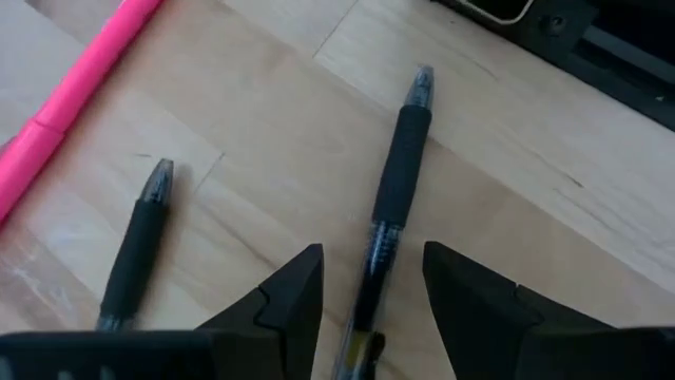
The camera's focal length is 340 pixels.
What distance along the pointing axis separates the jaws from the pink pen at pixel (34,144), in cm?
3.2
Distance and direction, both horizontal and vertical, from the gripper's aim to the pink pen at pixel (34,144), in cm?
left 12.8 / up 2.9
